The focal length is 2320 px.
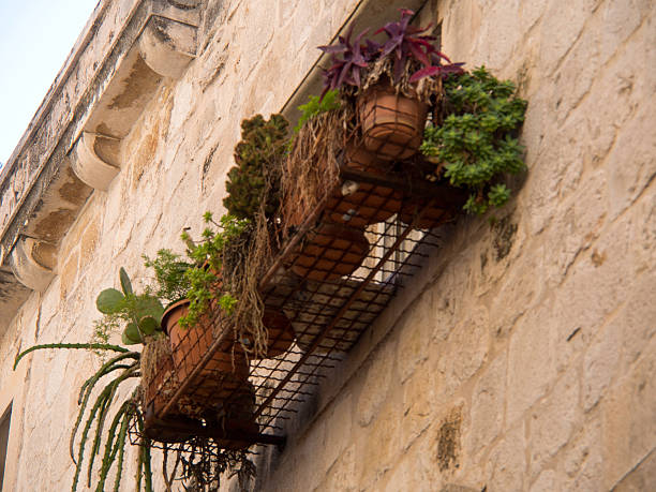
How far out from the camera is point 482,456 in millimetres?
5730

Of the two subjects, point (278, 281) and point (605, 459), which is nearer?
point (605, 459)

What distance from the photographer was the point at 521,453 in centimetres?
543

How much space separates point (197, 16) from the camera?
42.8 ft

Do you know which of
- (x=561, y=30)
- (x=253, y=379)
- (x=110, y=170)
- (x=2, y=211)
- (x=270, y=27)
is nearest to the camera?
(x=561, y=30)

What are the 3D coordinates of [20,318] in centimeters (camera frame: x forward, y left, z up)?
(1724, 228, -54)

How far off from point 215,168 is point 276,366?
131 inches

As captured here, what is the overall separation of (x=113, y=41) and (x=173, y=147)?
4.09 feet

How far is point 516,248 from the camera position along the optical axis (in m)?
6.03

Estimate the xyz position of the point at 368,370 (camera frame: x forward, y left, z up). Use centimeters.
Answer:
(720, -12, -39)

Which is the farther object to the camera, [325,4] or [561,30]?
[325,4]

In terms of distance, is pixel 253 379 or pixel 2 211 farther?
pixel 2 211

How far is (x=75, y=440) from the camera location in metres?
13.0

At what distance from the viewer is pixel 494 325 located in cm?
600

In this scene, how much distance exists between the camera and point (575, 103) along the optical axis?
19.3 ft

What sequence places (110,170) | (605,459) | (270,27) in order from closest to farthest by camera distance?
(605,459)
(270,27)
(110,170)

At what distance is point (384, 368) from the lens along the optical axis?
23.0ft

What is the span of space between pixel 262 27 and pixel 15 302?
6.62 m

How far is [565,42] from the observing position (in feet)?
20.2

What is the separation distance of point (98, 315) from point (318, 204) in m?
7.21

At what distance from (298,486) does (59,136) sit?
295 inches

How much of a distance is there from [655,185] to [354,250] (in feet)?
5.69

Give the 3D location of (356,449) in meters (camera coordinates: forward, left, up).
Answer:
(7.09, -0.09, -0.62)
